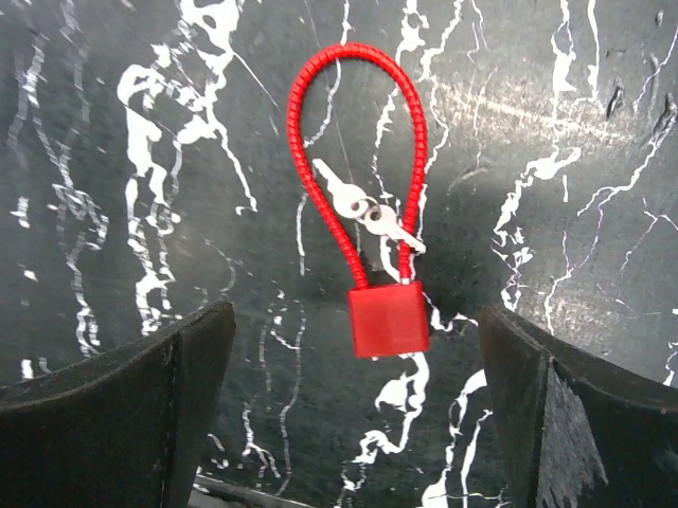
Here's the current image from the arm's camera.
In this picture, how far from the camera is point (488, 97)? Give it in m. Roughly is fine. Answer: 0.19 m
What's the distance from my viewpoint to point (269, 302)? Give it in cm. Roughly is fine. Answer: 24 cm
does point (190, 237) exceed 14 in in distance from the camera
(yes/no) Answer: No
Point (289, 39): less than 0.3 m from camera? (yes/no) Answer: Yes
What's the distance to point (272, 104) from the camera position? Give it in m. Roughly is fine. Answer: 0.22 m
